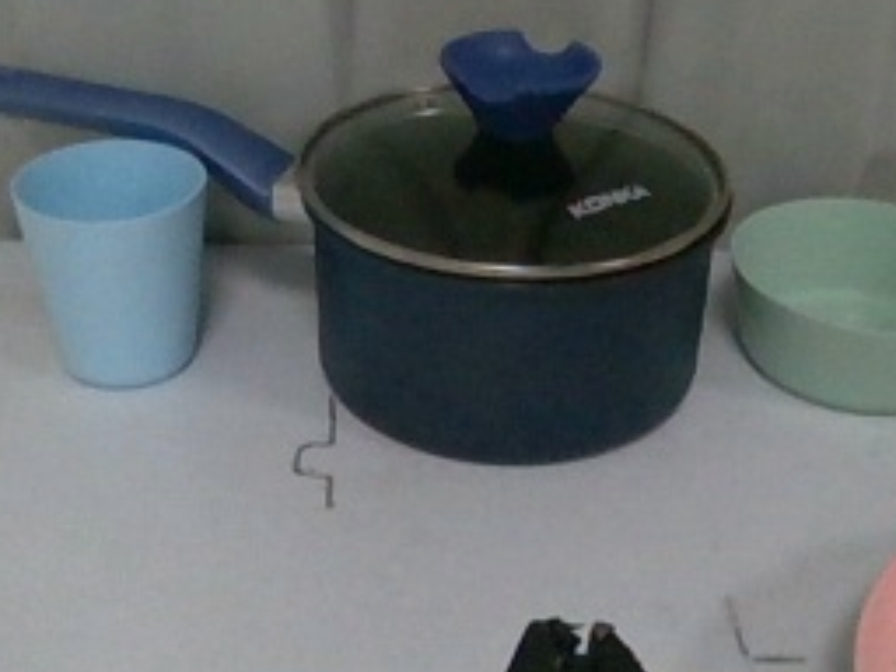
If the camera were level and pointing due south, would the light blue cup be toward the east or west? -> east
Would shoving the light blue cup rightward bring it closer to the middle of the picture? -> yes
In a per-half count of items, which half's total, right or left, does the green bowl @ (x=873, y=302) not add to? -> left
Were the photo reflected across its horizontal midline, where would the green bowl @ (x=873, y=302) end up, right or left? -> right
